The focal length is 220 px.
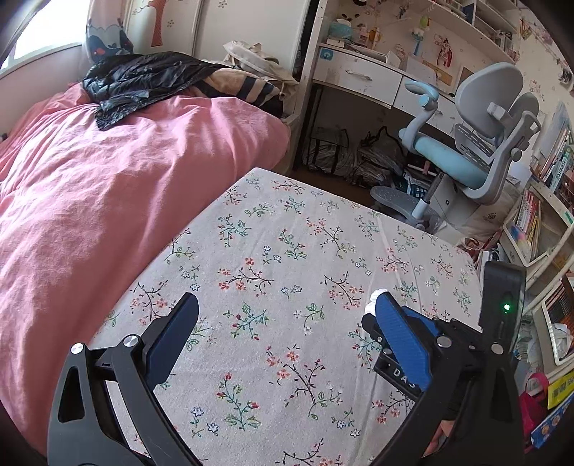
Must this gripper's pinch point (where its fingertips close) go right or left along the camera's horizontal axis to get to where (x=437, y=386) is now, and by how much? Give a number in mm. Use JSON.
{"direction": "right", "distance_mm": 46}

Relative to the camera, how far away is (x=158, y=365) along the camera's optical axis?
6.2 cm

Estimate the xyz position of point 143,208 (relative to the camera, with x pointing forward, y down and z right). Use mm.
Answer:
(238, -31, -180)

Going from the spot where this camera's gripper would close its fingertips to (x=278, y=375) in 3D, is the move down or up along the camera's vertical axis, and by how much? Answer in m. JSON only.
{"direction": "down", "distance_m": 0.091}

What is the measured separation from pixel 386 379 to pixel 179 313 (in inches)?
5.71

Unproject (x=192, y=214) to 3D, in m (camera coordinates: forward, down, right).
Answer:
(0.287, -0.026, -0.129)

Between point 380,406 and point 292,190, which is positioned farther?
point 292,190

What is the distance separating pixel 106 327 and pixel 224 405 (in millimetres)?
134

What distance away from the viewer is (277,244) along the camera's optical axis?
282 mm

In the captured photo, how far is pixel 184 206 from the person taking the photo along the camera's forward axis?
27.9cm

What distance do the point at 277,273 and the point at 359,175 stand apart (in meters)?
1.264

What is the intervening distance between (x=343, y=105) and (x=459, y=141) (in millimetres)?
1060

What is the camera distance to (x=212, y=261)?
24.1 centimetres

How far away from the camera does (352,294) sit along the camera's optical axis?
0.248 meters

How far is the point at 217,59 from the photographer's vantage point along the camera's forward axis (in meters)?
0.843

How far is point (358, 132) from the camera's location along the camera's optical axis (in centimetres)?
142.6

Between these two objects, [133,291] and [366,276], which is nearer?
[133,291]

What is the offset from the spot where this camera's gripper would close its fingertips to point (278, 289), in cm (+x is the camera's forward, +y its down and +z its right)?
(10.4, 2.6, -0.7)

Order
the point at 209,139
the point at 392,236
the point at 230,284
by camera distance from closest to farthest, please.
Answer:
1. the point at 230,284
2. the point at 392,236
3. the point at 209,139

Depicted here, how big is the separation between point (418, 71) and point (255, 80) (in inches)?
48.42

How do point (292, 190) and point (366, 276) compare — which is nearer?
point (366, 276)

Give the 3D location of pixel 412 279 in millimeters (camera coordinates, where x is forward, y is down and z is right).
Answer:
(282, 69, 186)

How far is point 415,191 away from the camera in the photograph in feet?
4.069

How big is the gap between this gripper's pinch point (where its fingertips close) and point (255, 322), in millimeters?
93

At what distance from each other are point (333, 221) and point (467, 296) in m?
0.278

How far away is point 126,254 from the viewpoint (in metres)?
0.203

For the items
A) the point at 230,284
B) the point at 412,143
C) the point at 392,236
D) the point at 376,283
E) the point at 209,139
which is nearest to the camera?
the point at 230,284
